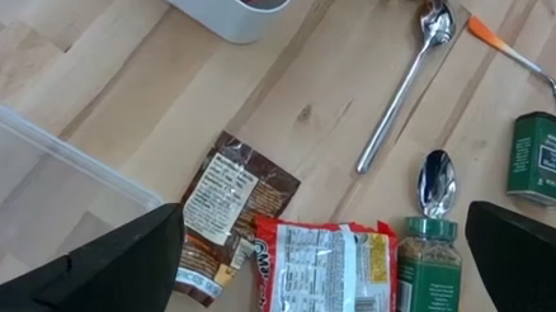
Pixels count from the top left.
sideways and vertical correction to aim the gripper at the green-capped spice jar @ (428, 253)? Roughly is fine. Right: 10 cm / down: 14 cm.
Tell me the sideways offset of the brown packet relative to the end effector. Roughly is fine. Left: 5 cm.
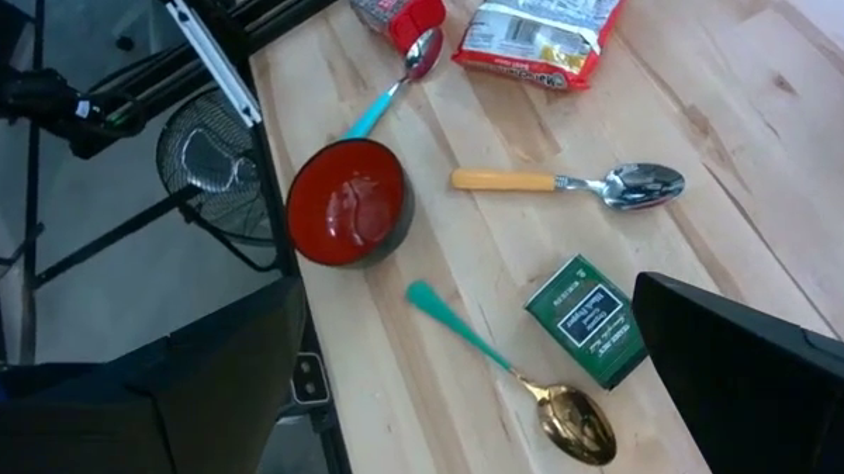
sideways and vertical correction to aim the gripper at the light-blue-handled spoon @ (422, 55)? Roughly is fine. Left: 3 cm / up: 5 cm.
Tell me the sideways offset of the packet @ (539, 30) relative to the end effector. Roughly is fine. Right: 8 cm.
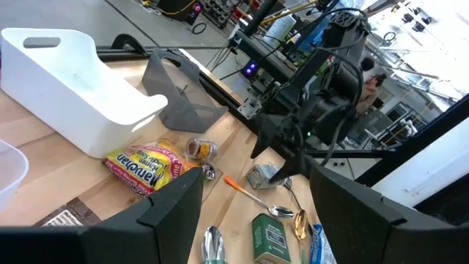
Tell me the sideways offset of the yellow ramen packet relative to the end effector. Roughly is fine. Left: 13 cm.
